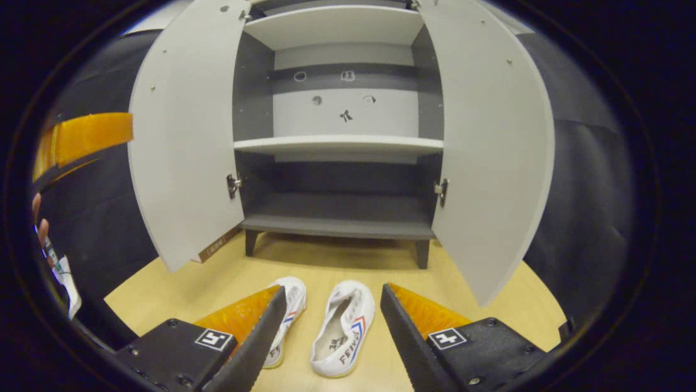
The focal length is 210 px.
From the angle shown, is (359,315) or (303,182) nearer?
(359,315)

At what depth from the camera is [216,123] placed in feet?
1.075

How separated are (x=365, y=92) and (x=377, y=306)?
0.663 m

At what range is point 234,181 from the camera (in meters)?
0.403

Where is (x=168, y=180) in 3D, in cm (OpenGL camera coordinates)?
(-27.5, 3.5, -22.0)

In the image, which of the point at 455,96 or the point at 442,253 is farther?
the point at 442,253

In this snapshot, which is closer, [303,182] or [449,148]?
[449,148]

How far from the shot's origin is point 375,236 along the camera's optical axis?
39.9 cm

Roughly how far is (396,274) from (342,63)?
0.726 m

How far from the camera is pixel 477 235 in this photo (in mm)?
239

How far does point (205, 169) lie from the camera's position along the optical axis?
1.015 ft

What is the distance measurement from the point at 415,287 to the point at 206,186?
493 millimetres

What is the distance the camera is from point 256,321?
3.28 inches

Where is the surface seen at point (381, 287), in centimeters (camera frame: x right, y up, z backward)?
(7.7, -22.0, -38.8)

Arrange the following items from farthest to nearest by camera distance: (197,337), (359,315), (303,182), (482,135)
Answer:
(303,182), (359,315), (482,135), (197,337)

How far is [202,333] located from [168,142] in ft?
1.039

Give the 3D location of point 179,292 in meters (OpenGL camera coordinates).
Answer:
(-0.383, -0.243, -0.286)

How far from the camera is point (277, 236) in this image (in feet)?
1.939

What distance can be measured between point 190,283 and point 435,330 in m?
0.505

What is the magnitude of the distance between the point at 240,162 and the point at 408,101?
544 millimetres

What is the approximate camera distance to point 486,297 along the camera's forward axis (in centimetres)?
18.2

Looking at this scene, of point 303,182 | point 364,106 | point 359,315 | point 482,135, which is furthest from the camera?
point 303,182

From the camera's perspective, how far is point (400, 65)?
1.716 ft
